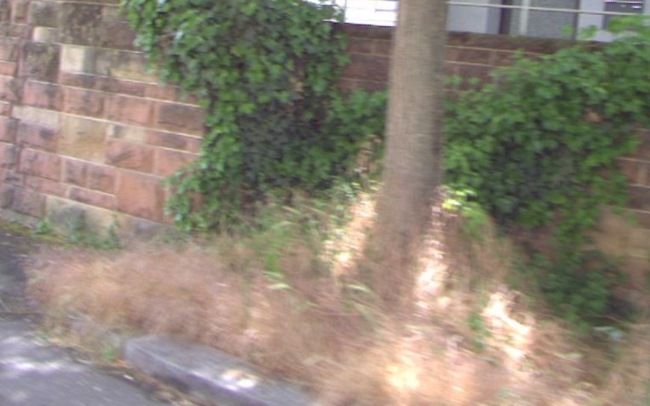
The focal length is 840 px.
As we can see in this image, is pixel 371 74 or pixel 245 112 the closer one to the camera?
pixel 245 112

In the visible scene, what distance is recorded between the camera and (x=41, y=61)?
657 centimetres

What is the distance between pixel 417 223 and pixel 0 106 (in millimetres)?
4018

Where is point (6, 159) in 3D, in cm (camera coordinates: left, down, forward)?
(258, -35, 687)

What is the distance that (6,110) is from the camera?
6885 mm

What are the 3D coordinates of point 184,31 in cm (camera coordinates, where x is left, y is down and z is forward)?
(90, -106, 531)

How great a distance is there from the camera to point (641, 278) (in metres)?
5.45

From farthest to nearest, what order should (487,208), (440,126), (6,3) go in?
1. (6,3)
2. (487,208)
3. (440,126)

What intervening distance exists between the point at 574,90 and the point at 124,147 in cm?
318

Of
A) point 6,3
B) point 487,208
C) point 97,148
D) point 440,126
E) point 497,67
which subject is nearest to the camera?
point 440,126

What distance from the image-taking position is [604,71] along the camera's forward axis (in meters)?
5.30

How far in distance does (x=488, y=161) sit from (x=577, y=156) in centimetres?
58

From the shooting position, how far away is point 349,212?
5175 mm

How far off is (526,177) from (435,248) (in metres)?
1.40

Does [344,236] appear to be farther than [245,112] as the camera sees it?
No

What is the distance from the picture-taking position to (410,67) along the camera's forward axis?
4586mm

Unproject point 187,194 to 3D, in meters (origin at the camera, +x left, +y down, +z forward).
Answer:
(0.93, -0.07, 5.76)

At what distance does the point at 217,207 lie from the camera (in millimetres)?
5755

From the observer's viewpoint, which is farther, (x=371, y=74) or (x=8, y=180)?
(x=8, y=180)

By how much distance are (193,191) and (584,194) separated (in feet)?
8.71

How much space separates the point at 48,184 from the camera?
661cm

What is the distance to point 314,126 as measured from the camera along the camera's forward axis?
6.47m

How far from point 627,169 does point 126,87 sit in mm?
3568
